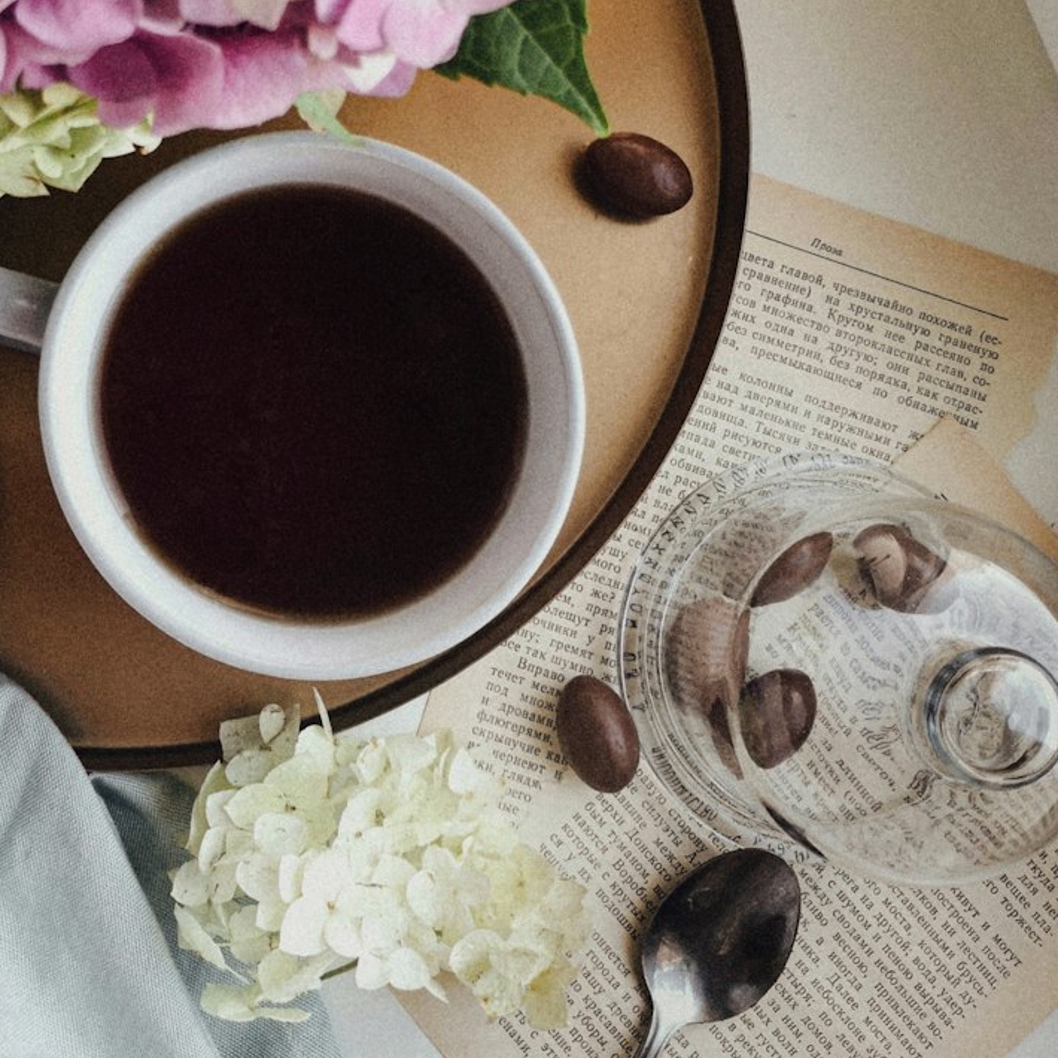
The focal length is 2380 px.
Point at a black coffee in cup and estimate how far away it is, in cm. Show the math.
Location: (313, 400)
Opposite edges: (209, 207), (416, 596)
Apparent size = √((416 − 209)² + (596 − 207)²) = 441 px
True size ≈ 8.0 cm
Distance from the camera = focal length × true size ÷ apparent size = 2380 × 8.0 ÷ 441 = 43.2 cm
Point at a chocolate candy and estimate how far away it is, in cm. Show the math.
Location: (707, 654)
Opposite edges: (701, 714), (716, 598)
Apparent size = √((716 − 701)² + (714 − 598)²) = 117 px
True size ≈ 2.4 cm
Distance from the camera = focal length × true size ÷ apparent size = 2380 × 2.4 ÷ 117 = 48.8 cm
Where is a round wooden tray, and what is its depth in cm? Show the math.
Location: (587, 260)
Opposite edges: (11, 671), (738, 46)
Apparent size = √((738 − 11)² + (671 − 46)²) = 959 px
True size ≈ 17.6 cm
Distance from the camera = focal length × true size ÷ apparent size = 2380 × 17.6 ÷ 959 = 43.7 cm
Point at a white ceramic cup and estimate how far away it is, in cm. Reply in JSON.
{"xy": [79, 410], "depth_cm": 41.0}
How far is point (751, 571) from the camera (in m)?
0.47
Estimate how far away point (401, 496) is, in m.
0.43
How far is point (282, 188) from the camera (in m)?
0.42
